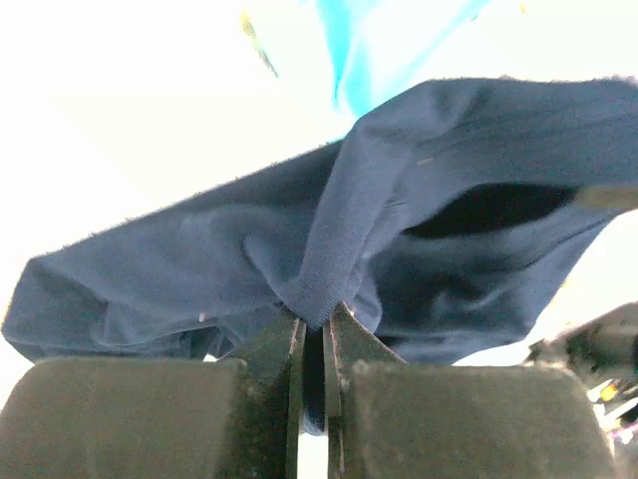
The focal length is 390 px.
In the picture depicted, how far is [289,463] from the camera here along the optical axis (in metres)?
0.07

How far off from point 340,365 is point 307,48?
0.42m

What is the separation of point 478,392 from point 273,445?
1.51 inches

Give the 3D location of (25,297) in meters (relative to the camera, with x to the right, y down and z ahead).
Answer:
(-0.240, 0.043, 0.310)

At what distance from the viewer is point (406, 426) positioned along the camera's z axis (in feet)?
0.10

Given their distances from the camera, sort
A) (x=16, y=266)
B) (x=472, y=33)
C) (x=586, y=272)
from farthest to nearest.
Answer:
(x=586, y=272) → (x=472, y=33) → (x=16, y=266)

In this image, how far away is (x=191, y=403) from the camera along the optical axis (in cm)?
3.3

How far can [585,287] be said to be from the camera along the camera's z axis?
0.51m

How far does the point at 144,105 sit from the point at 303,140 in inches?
6.69

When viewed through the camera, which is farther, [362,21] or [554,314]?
[554,314]

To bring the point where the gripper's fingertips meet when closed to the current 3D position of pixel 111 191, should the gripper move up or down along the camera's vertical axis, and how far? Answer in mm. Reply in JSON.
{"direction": "up", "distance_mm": 71}

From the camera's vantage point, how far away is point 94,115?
1.256 feet

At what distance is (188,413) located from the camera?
0.03m

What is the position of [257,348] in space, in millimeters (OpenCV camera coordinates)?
(-14, 23, 86)

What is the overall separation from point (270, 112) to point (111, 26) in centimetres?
18.4

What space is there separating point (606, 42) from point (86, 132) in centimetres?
60.8

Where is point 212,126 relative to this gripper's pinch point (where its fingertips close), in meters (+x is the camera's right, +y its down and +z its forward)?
(-0.112, -0.145, 0.263)

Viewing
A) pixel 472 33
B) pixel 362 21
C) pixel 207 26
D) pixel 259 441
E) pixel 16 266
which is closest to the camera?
pixel 259 441

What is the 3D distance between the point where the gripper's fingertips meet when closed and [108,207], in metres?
0.31

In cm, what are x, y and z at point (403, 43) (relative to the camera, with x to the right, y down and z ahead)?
(8.3, -20.5, 39.3)

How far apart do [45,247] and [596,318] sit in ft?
2.08

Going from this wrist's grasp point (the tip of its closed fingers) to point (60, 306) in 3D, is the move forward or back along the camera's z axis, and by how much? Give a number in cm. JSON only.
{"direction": "forward", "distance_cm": 16.0}

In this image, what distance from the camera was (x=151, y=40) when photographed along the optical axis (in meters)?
0.41

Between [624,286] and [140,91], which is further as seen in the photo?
[624,286]

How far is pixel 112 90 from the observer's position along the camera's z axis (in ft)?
1.28

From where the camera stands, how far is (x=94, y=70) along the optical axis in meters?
0.39

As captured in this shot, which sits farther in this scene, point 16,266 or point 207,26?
point 207,26
